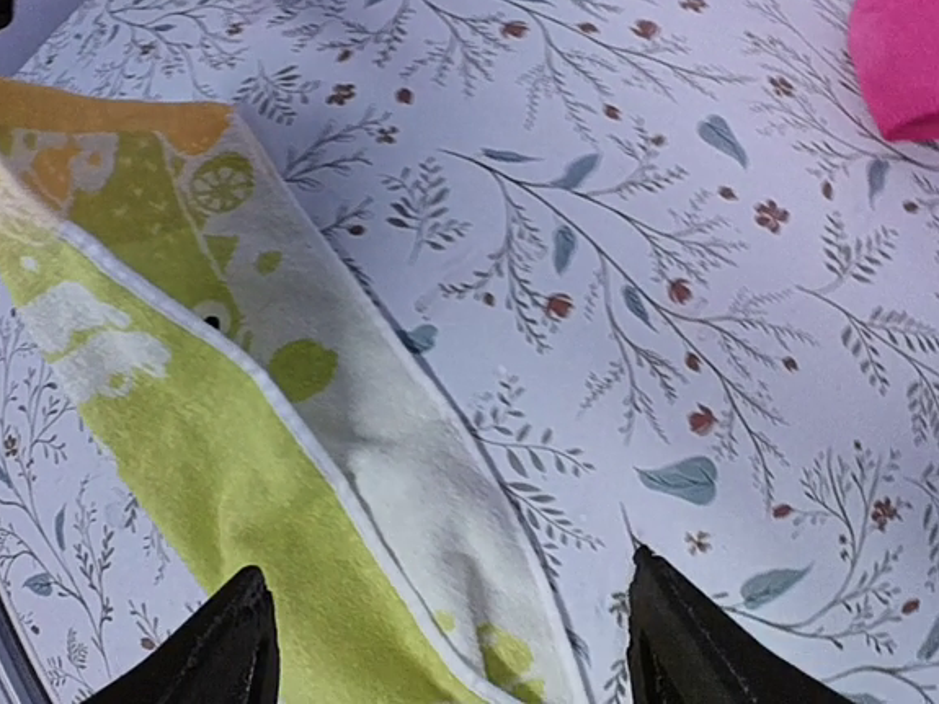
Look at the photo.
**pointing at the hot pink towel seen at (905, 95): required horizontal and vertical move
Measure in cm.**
right 22.5; up 9.9

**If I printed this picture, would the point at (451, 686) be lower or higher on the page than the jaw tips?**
lower

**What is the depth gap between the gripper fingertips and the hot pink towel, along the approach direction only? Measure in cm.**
15.7

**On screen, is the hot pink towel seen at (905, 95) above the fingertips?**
yes

